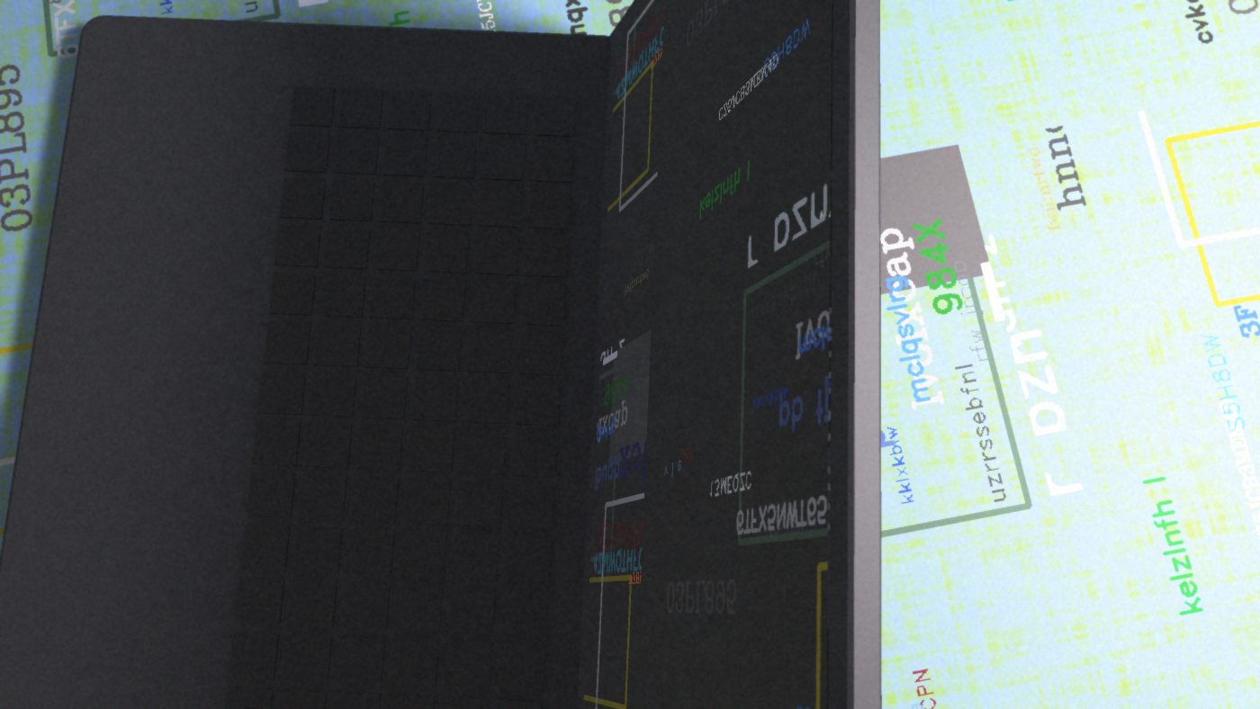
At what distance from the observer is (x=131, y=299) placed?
17.89 inches

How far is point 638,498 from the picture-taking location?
0.383 m

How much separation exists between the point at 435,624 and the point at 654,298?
14.3 centimetres

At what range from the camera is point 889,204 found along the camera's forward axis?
47.6 centimetres

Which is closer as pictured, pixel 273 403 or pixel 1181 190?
pixel 273 403

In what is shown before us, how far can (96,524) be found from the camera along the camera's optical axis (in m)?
0.436

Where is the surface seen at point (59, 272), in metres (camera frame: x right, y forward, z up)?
(-0.217, 0.457, 0.031)

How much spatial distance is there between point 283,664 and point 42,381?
0.461 feet

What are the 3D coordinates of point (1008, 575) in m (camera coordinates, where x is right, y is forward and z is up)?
(0.140, 0.445, -0.082)

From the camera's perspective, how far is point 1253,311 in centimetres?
46.7

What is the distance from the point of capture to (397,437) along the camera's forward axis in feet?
1.451

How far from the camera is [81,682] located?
0.424 metres

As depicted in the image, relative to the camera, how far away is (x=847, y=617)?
249 millimetres

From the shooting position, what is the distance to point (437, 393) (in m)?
0.446

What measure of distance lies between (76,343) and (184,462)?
6.3 cm

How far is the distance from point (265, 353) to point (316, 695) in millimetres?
126

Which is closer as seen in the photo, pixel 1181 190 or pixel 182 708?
pixel 182 708

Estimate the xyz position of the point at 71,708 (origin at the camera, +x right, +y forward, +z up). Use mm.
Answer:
(-196, 422, -124)

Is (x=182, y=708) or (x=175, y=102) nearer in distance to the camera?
(x=182, y=708)

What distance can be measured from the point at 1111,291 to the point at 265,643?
344 mm

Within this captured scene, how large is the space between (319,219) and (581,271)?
0.337ft
